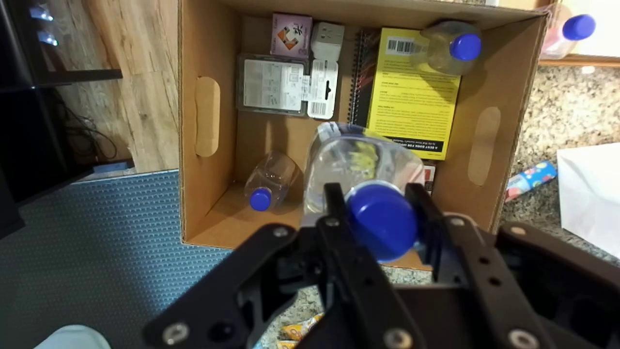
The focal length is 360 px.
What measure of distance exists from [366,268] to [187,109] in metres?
0.38

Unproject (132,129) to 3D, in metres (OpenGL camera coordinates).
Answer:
(-0.795, 0.203, -1.575)

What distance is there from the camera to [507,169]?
40.8 centimetres

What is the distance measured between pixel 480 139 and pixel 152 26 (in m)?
1.43

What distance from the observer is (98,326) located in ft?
6.17

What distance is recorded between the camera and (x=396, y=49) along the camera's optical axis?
0.58 m

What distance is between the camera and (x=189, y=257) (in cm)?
172.6

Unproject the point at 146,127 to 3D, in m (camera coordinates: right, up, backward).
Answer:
(-0.734, 0.211, -1.573)

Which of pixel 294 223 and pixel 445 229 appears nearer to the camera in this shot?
pixel 445 229

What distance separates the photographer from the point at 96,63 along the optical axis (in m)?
1.49

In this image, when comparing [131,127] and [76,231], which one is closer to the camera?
[131,127]

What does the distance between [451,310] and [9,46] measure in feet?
4.43

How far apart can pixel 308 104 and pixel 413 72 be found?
0.605ft

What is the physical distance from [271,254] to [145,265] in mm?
1880

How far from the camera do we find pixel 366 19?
52.2cm

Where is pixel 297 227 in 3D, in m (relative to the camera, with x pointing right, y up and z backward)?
(-0.023, -0.079, -0.540)

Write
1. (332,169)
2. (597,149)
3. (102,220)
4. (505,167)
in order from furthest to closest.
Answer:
(102,220) → (597,149) → (505,167) → (332,169)

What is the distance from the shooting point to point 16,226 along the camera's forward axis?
100.7 centimetres

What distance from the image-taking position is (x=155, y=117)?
5.113 feet

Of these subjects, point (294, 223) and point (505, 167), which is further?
point (294, 223)

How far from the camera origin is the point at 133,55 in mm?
1485

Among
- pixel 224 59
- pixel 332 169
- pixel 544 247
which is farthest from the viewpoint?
pixel 224 59

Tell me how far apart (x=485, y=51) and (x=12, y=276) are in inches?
90.49
